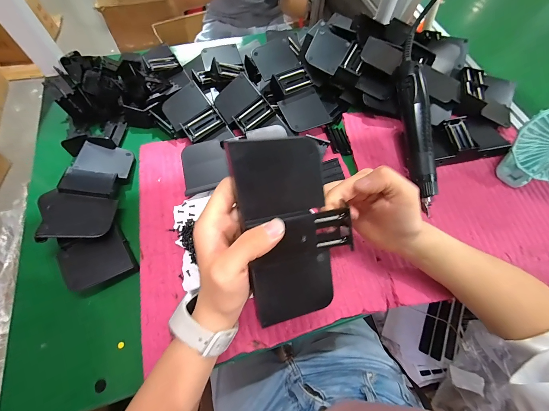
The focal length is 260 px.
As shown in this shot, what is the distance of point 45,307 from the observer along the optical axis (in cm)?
30.8

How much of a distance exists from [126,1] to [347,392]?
2.126m

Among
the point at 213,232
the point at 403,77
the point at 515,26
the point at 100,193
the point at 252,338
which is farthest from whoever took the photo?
the point at 515,26

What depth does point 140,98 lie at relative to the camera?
1.361 feet

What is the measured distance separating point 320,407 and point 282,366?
10.9 cm

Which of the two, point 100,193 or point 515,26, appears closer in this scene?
point 100,193

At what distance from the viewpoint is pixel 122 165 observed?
39.1 cm

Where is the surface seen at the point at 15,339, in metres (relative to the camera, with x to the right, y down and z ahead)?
(-0.296, 0.154, 0.292)

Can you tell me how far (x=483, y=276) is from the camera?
0.268 meters

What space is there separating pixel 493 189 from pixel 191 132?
47.6cm

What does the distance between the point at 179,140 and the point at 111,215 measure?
6.12 inches

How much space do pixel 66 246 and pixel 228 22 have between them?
0.836 metres

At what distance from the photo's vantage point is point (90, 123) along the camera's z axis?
427 millimetres

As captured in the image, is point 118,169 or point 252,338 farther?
point 118,169

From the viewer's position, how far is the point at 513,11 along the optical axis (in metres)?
1.078

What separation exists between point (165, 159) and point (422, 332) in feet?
3.176

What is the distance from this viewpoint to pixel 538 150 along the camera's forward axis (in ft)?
1.155

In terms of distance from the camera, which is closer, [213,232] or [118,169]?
[213,232]

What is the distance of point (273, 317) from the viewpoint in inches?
9.14

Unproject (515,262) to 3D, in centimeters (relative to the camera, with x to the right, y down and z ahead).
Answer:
(32.8, 7.8, 34.7)

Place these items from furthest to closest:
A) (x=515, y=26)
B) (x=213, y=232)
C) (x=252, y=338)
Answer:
1. (x=515, y=26)
2. (x=252, y=338)
3. (x=213, y=232)

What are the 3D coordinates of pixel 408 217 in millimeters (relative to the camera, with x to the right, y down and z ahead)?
(122, 11, 233)

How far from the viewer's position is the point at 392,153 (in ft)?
1.400
